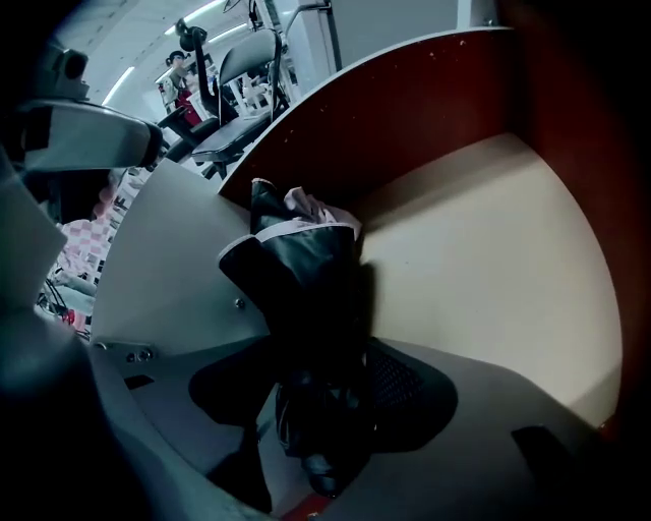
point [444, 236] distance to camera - 10 cm
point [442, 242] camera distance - 10 cm
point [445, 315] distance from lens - 8 cm
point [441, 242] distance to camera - 10 cm
